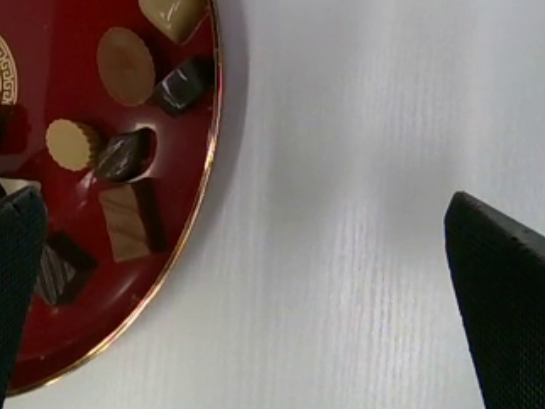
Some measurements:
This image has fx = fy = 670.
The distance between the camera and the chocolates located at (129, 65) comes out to 0.278 m.
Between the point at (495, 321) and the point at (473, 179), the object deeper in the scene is the point at (473, 179).
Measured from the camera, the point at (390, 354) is 0.280 m away.
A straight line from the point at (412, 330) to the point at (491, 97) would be 0.099 m long.
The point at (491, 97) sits 0.257 m from the camera.
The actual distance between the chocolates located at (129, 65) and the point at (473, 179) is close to 0.149 m.
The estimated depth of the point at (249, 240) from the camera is 0.292 m.
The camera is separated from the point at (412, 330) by 0.276 m.
